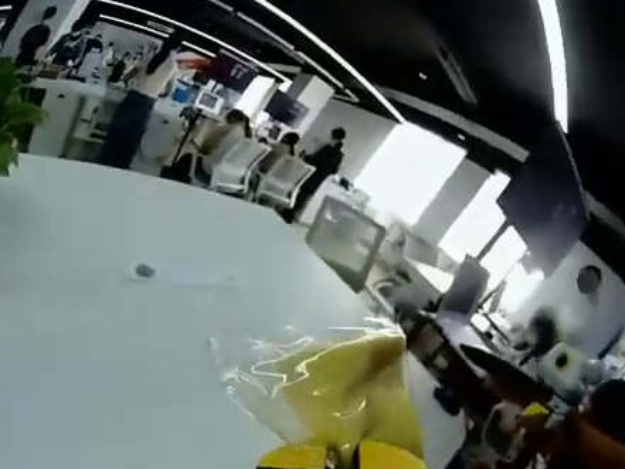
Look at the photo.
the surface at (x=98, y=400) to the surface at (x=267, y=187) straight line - 2.8 meters.
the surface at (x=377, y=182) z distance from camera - 5.0 meters.
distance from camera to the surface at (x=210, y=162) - 2.4 meters.
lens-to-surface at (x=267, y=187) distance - 3.0 meters.
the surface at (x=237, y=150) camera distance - 2.4 meters.
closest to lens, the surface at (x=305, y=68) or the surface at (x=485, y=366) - The surface at (x=485, y=366).
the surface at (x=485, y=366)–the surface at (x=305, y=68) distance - 6.1 meters.
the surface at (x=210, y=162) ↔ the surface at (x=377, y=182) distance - 3.2 meters.
